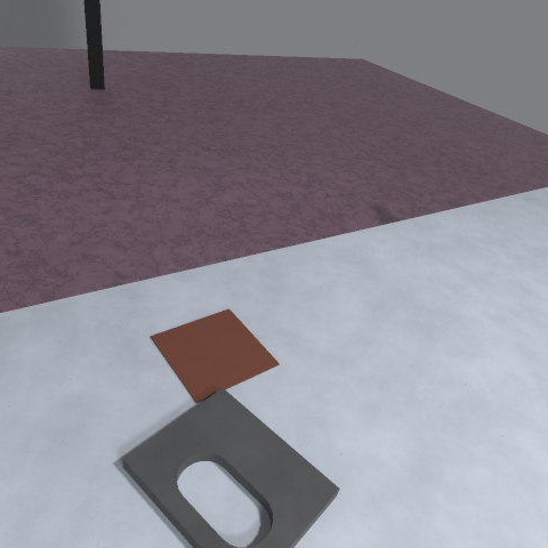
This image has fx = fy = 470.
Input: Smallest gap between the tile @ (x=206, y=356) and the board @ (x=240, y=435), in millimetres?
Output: 4 millimetres
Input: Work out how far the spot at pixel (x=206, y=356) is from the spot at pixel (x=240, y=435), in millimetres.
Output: 111 millimetres
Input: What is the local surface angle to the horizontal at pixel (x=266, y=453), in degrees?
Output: 0°
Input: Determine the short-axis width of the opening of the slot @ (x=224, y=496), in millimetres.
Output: 46 millimetres
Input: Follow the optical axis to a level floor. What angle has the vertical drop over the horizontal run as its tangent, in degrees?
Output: 35°
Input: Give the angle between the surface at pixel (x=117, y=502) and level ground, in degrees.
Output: 0°
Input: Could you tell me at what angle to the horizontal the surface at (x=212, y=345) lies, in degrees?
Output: 0°
